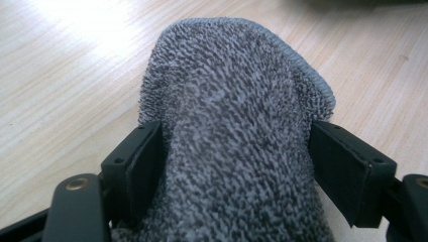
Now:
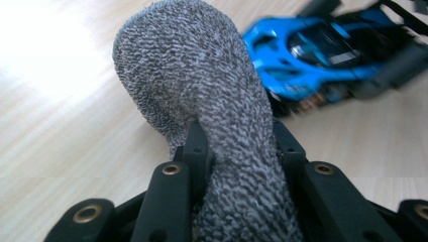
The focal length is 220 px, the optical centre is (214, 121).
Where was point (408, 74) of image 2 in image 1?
out of view
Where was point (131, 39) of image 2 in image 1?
moved
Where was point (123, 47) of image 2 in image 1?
moved
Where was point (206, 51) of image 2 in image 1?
moved
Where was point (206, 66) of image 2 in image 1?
moved
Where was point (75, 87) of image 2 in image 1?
out of view
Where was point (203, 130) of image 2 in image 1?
moved
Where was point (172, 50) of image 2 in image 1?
moved
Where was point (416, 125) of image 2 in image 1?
out of view
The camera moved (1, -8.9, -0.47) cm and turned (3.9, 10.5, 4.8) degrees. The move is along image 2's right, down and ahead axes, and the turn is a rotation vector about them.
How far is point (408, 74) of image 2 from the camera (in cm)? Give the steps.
Match in image 1: out of view, so can't triangulate
Depth ≈ 12.0 cm
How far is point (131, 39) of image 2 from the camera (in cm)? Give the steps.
Match in image 1: it moved, so can't triangulate
Depth ≈ 9.8 cm
